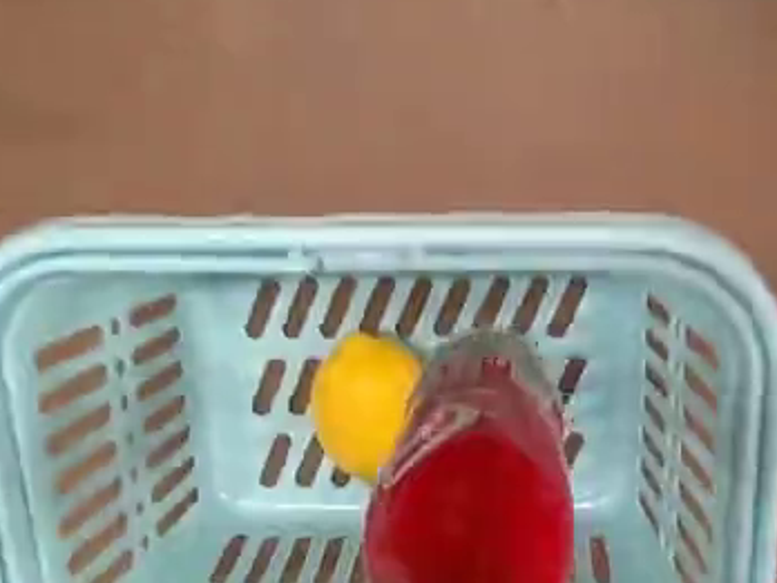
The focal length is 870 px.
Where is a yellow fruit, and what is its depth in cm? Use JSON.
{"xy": [362, 400], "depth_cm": 45.3}
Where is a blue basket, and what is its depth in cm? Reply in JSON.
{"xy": [347, 237], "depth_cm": 30.6}
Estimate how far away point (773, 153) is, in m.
0.47
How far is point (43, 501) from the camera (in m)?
0.36
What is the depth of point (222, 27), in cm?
45.4
